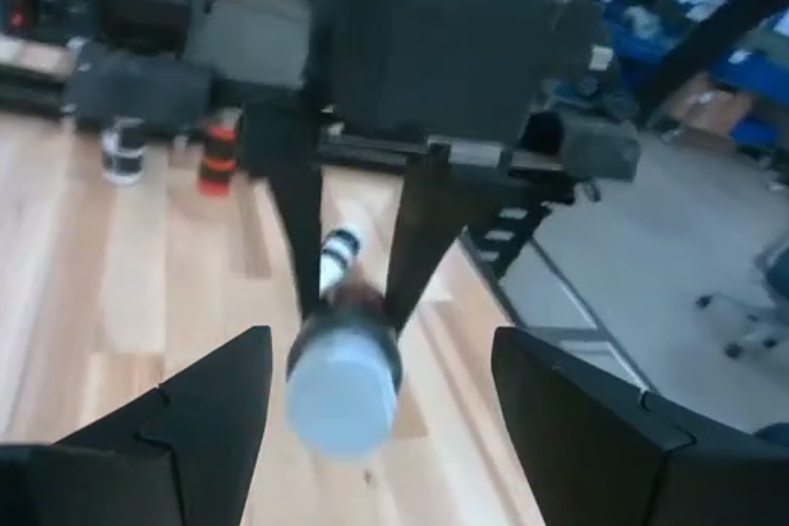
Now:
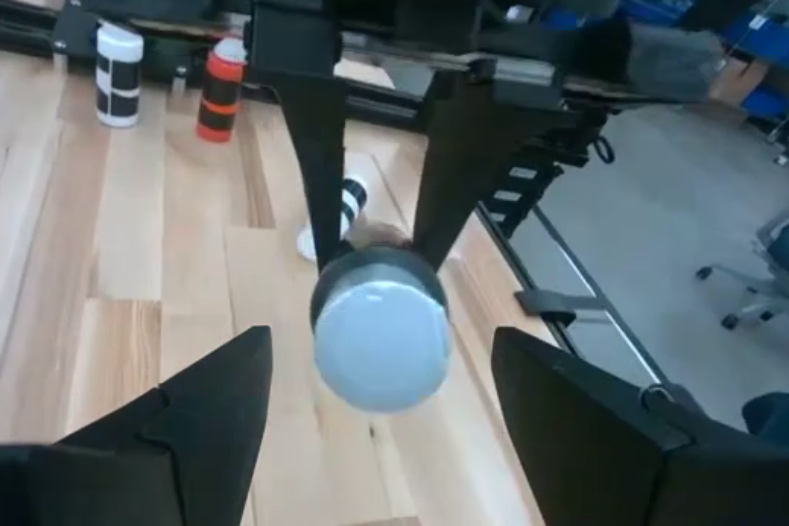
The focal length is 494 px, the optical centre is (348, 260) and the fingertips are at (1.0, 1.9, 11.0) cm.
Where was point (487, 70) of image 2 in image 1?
[442, 155]
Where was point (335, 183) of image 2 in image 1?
[312, 251]
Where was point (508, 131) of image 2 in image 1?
[467, 201]
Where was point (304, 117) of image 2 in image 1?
[286, 197]
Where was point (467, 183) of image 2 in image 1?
[433, 245]
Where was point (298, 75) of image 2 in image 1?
[281, 164]
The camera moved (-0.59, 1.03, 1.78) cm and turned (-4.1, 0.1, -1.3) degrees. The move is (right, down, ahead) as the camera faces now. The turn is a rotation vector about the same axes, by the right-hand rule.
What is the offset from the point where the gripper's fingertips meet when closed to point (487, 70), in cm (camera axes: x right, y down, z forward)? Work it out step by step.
In image 1: (442, 155)
Lens distortion: small
With the camera's turn undone = (442, 155) rotated by (4.1, -0.1, 1.3) degrees = (446, 120)
Disparity in y = 120 - 70 = 50 px
Pixels from centre = 120 - 260 = -140 px
Depth = (focal length * move down - pixels from centre * move ahead) / disparity = (494 * 1.03 - (-140) * 1.78) / 50 = (508.82 - (-249.2)) / 50 = 758.02 / 50 = 15.2 cm
Right of the camera = (x - centre x) * depth / focal length = (487 - 348) * 15.2 / 494 = 4.3 cm
Down from the camera = (y - centre y) * depth / focal length = (70 - 260) * 15.2 / 494 = -5.8 cm
Offset = (right, down, depth) - fingertips = (4.3, -5.8, 15.2) - (1.0, 1.9, 11.0) = (3.3, -7.7, 4.2) cm
Between the fingers? no
